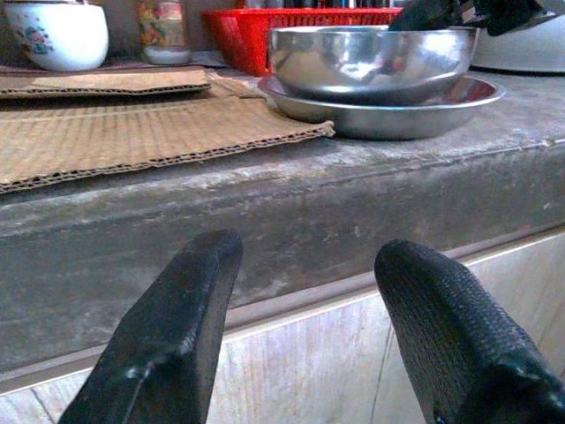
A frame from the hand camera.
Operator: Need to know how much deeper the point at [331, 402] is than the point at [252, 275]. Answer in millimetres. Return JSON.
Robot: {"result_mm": 95}
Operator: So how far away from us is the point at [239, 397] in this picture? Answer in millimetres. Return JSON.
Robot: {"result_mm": 245}
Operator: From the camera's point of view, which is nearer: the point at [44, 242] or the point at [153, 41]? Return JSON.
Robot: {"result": "point at [44, 242]"}
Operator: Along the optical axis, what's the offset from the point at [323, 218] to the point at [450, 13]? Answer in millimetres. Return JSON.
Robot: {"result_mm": 65}
